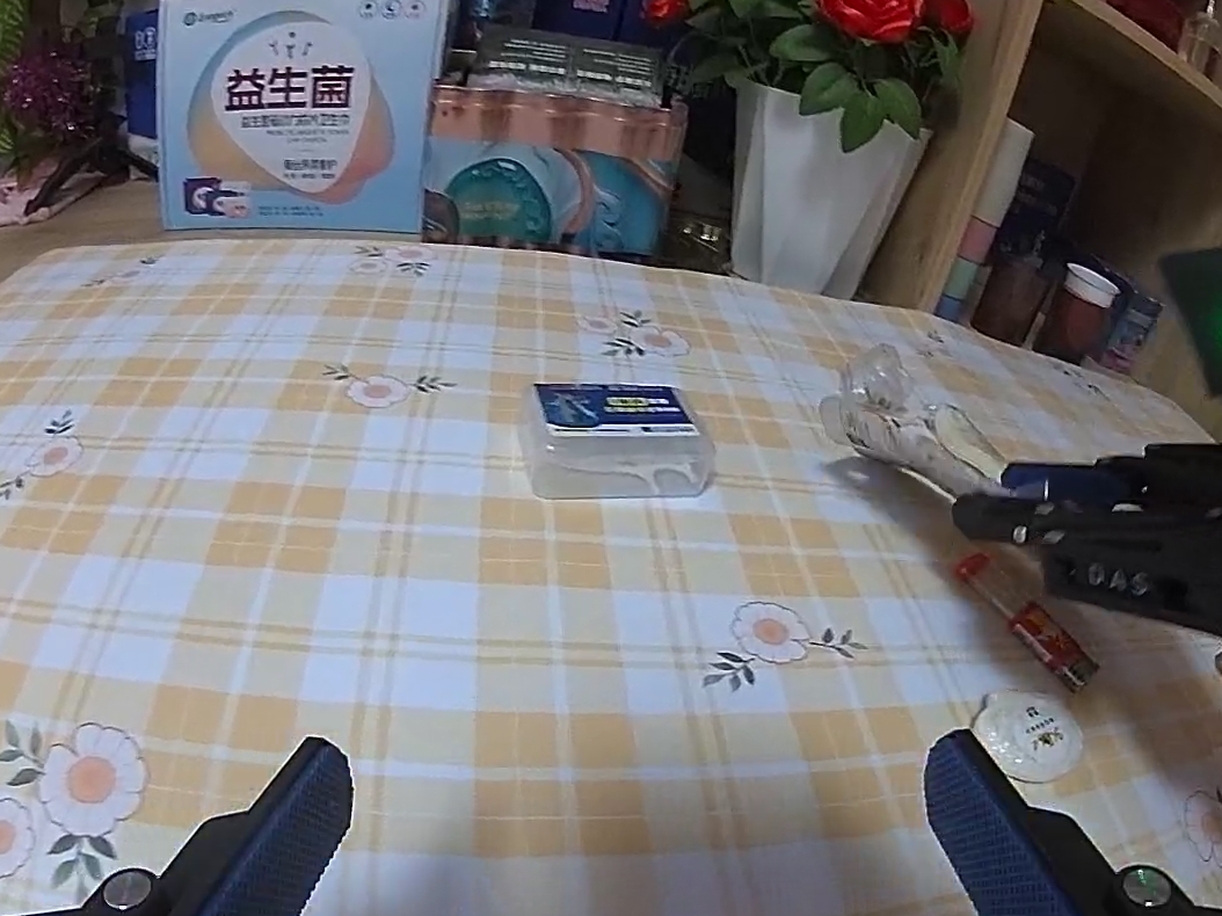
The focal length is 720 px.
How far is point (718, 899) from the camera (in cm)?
18.0
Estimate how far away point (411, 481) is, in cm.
28.6
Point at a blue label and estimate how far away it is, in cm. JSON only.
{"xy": [615, 407], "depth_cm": 30.6}
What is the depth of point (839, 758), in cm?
22.4
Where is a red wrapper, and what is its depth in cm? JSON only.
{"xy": [1033, 623], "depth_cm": 28.4}
